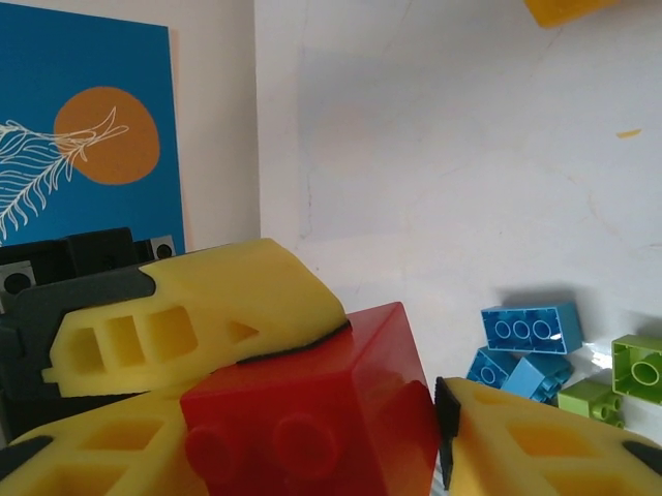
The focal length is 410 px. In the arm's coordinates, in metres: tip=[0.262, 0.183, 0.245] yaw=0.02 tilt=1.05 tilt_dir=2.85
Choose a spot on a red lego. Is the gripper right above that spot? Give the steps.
Red lego: at (310, 412)
Where the gripper would land: right of the picture
Gap right in the picture ≈ 0.023 m (as if seen from straight overhead; perspective puts the point's pixel left of the landing spot)
Gap up in the picture ≈ 0.015 m
Picture right, in the arm's axes = (cos(yaw), sin(yaw)) = (cos(0.02), sin(0.02)) = (1.000, 0.020)
Picture up, in the arm's axes = (-sin(yaw), cos(yaw)) = (-0.020, 1.000)
Move = gap right * picture right + gap up * picture up = 0.023 * (1.000, 0.020) + 0.015 * (-0.020, 1.000) = (0.023, 0.015) m
Target = tip + move = (0.262, 0.183) + (0.023, 0.015) = (0.285, 0.198) m
Length of the move = sqrt(0.023^2 + 0.015^2) = 0.027 m
Lined up (within 0.02 m)? 0.027 >= 0.02, so no
